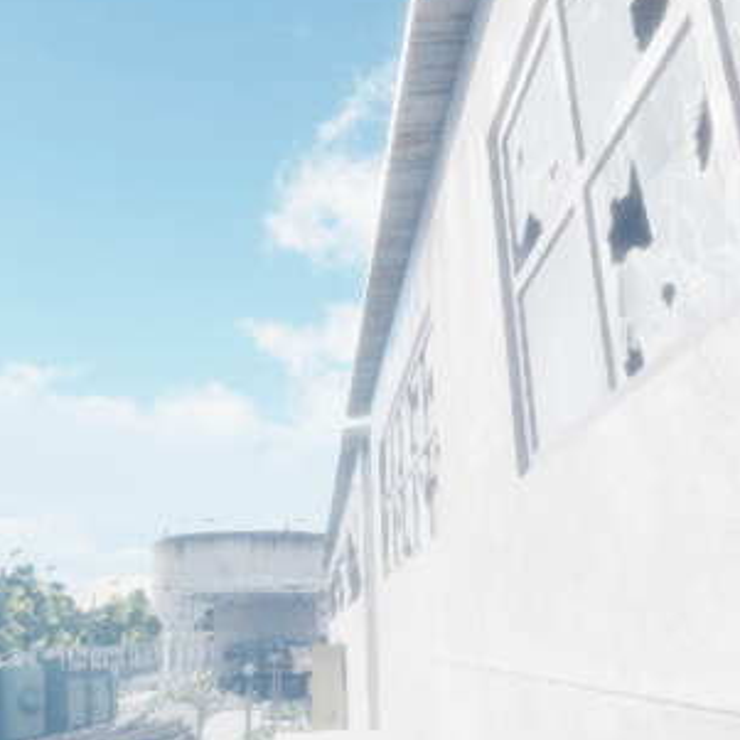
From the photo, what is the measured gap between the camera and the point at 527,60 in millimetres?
4118

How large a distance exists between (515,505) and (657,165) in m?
4.51

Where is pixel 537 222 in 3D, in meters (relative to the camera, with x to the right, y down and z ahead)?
(1.71, -1.52, 8.10)

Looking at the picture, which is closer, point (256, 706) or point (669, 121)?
point (669, 121)

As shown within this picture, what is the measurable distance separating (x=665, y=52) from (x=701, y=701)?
1.97 metres

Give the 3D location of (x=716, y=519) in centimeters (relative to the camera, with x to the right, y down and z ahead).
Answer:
(93, 40, 214)

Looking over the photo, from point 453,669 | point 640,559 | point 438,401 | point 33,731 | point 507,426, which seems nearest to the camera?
point 640,559

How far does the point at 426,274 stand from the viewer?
726 cm

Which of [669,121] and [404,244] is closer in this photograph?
[669,121]

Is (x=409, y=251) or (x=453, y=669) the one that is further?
(x=409, y=251)

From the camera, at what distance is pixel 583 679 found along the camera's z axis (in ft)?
10.4

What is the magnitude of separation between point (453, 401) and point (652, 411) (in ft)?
11.3

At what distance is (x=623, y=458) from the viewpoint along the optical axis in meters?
2.76

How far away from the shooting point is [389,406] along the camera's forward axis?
34.9ft

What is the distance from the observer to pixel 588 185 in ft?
10.8

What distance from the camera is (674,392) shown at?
2.37 m

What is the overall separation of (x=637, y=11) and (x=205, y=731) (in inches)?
1562

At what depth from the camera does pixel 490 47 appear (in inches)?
184

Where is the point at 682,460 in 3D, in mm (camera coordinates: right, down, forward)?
(911, 264, 2326)

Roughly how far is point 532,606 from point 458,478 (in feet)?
6.31

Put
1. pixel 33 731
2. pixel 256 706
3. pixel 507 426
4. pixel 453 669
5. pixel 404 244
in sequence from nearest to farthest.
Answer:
pixel 507 426, pixel 453 669, pixel 404 244, pixel 33 731, pixel 256 706

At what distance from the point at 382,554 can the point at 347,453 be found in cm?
567

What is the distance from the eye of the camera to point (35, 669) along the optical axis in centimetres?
3231
